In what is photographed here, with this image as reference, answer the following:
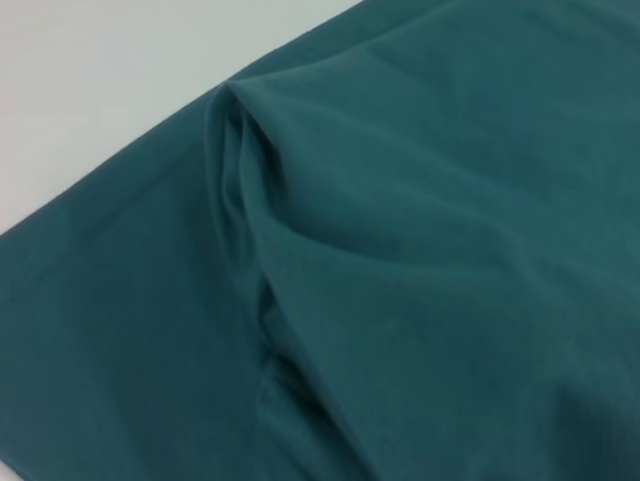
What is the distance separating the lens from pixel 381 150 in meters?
0.292

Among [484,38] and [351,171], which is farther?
[484,38]

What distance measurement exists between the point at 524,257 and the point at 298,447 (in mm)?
102

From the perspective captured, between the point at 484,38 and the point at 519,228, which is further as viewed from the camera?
the point at 484,38

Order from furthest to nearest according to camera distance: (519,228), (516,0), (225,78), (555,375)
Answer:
(516,0) → (225,78) → (519,228) → (555,375)

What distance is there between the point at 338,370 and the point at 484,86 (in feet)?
0.513

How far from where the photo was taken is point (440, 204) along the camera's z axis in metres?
0.277

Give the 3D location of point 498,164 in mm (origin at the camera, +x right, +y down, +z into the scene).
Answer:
(70, -30, 300)

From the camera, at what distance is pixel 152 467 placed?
0.701 feet

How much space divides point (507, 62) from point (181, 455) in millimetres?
221

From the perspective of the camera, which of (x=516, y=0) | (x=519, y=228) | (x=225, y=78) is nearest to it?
(x=519, y=228)

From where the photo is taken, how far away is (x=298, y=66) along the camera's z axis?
0.324 metres

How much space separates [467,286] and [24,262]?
14.5 centimetres

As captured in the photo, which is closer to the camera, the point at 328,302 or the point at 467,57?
the point at 328,302

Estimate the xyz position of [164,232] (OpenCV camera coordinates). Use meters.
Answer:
(-0.054, -0.003, 0.265)

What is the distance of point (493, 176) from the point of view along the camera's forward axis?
294 millimetres

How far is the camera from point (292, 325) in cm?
24.1

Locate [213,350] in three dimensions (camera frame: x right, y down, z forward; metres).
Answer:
(-0.033, 0.034, 0.238)

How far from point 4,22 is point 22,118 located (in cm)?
6.6

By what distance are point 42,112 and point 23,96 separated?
0.043ft

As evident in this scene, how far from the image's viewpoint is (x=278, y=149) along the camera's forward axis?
0.923 feet

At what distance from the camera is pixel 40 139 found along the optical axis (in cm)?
29.0

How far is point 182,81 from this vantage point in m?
0.315
